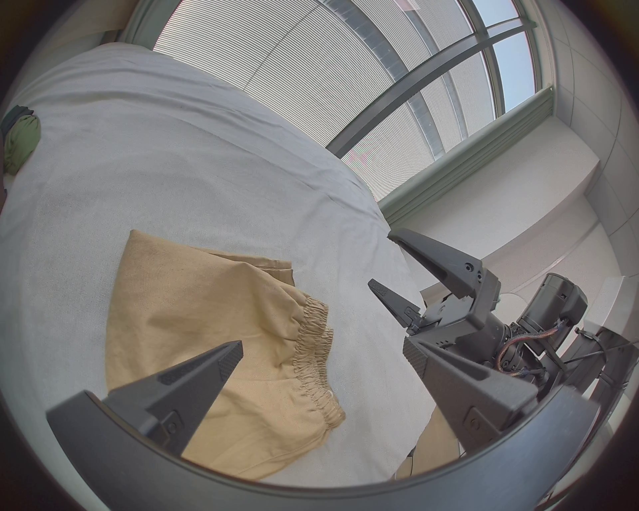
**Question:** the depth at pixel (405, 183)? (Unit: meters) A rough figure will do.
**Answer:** 1.43 m

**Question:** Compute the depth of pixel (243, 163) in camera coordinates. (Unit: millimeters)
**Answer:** 338 mm

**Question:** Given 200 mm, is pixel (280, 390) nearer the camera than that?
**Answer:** Yes

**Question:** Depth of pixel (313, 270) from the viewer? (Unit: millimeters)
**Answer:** 322 mm

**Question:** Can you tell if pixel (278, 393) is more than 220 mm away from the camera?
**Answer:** No

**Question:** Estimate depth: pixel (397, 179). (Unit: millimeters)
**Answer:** 1411 mm

